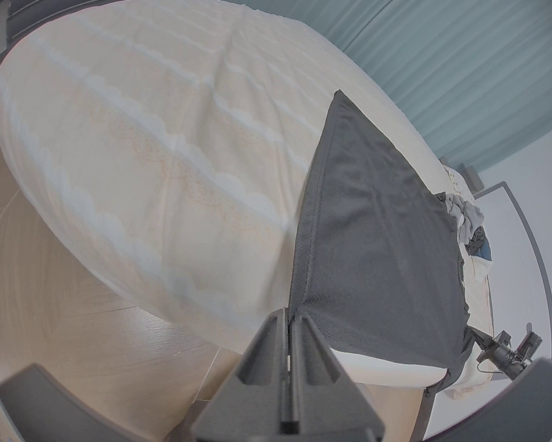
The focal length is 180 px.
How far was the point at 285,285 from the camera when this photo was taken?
0.128m

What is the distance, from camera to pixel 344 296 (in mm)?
146

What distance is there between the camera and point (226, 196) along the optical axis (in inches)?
5.03

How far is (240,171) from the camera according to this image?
14.1 centimetres

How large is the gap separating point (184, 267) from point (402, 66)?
1762 millimetres

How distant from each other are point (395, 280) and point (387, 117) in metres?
0.584

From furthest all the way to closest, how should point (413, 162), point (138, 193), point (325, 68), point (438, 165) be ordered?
point (438, 165) → point (413, 162) → point (325, 68) → point (138, 193)

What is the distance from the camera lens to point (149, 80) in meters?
0.126

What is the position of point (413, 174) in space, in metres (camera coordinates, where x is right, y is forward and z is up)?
(0.329, 0.362, 0.113)

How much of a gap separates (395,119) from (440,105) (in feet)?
3.505

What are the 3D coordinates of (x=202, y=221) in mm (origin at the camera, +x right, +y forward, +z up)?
(-47, 114, 0)

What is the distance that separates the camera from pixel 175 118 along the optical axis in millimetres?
127

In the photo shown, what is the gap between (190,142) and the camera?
4.97 inches

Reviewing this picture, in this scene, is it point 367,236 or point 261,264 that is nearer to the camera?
point 261,264

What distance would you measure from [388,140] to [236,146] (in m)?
0.378

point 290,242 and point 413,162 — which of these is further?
point 413,162

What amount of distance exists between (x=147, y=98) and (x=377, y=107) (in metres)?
0.643

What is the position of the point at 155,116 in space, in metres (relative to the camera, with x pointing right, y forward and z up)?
(-0.097, 0.119, 0.082)

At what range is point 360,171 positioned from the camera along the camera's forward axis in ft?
0.746

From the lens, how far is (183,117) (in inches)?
5.15

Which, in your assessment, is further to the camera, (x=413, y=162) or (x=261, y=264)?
(x=413, y=162)

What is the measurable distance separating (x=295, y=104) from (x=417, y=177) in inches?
13.90

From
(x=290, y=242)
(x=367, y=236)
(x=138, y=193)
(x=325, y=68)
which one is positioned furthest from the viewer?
(x=325, y=68)
